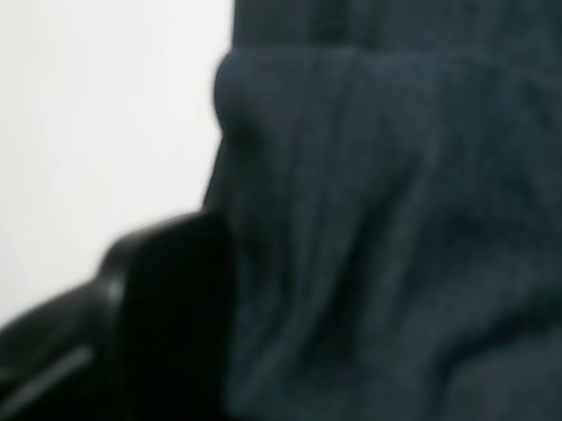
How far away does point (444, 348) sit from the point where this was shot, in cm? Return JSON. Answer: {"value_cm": 10.7}
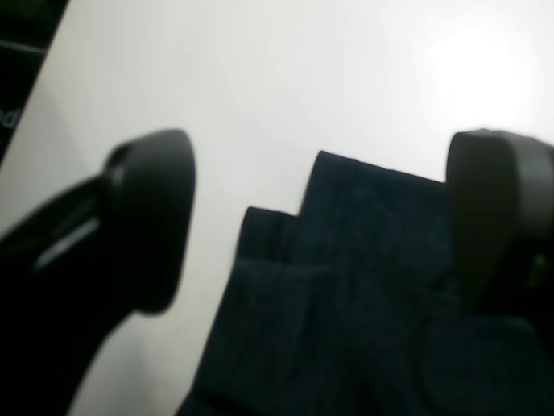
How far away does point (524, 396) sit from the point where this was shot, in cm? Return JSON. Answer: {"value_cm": 18.6}
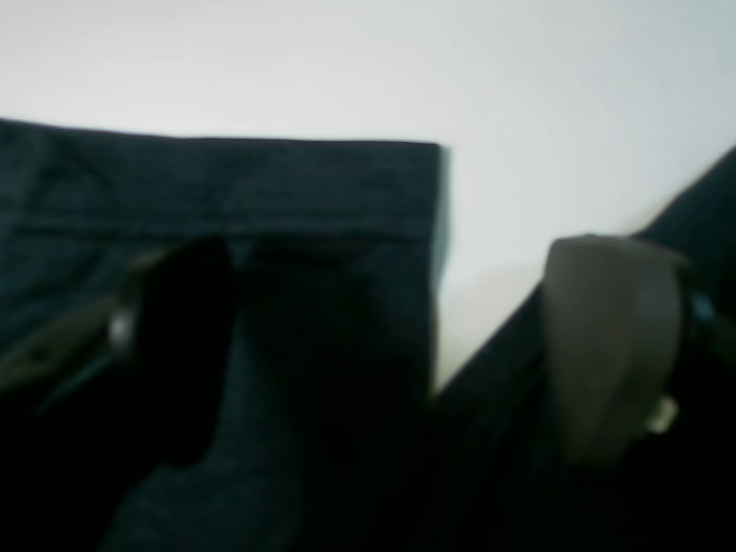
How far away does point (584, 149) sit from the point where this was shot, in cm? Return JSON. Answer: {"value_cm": 10.5}
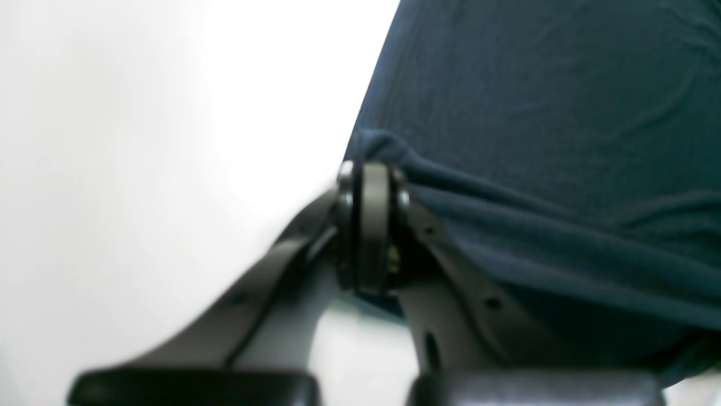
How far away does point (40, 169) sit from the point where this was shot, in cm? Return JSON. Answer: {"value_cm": 14.4}
